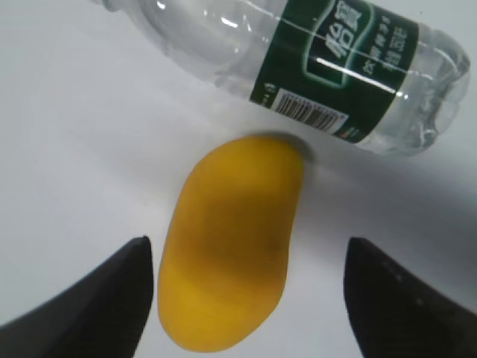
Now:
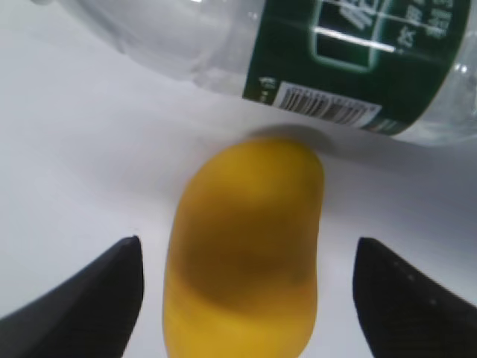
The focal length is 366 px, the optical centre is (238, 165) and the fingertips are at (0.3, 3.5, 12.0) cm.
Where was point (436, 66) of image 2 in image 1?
[387, 91]
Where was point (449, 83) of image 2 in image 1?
[395, 105]
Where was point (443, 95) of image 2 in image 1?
[391, 113]
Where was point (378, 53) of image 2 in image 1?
[348, 76]
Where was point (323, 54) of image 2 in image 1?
[310, 71]
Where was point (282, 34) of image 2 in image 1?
[284, 55]
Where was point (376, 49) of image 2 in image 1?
[347, 74]
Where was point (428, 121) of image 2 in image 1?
[381, 133]
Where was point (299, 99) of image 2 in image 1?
[290, 104]
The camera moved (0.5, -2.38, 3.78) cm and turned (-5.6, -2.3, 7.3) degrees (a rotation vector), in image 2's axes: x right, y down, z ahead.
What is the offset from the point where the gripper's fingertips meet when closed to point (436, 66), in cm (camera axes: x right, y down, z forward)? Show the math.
In image 1: (387, 91)
Lens distortion: small
With the camera's turn undone = (387, 91) rotated by (5.6, 2.3, -7.3) degrees = (395, 31)
Parallax in x = 395 - 436 = -41 px
Pixels from centre = 395 - 238 = 157 px
Depth = (focal length * move right - pixels from centre * move ahead) / parallax = (366 * 0.5 - 157 * 3.78) / (-41) = (183 - 593.46) / (-41) = -410.46 / (-41) = 10.0 cm
Right of the camera = (x - centre x) * depth / focal length = (436 - 238) * 10.0 / 366 = 5.4 cm
Down from the camera = (y - centre y) * depth / focal length = (66 - 165) * 10.0 / 366 = -2.7 cm
From the fingertips = (right, down, depth) - fingertips = (5.4, -2.7, 10.0) - (0.3, 3.5, 12.0) = (5.1, -6.2, -2.0) cm
Is that point where the fingertips would close? no
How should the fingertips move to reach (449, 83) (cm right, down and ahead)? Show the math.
In image 1: (395, 105)
Lens distortion: small
With the camera's turn undone = (395, 105) rotated by (5.6, 2.3, -7.3) degrees = (405, 45)
Parallax in x = 405 - 449 = -44 px
Pixels from centre = 405 - 238 = 167 px
Depth = (focal length * move right - pixels from centre * move ahead) / parallax = (366 * 0.5 - 167 * 3.78) / (-44) = (183 - 631.26) / (-44) = -448.26 / (-44) = 10.2 cm
Right of the camera = (x - centre x) * depth / focal length = (449 - 238) * 10.2 / 366 = 5.9 cm
Down from the camera = (y - centre y) * depth / focal length = (83 - 165) * 10.2 / 366 = -2.3 cm
From the fingertips = (right, down, depth) - fingertips = (5.9, -2.3, 10.2) - (0.3, 3.5, 12.0) = (5.6, -5.8, -1.8) cm
Is that point where the fingertips would close? no
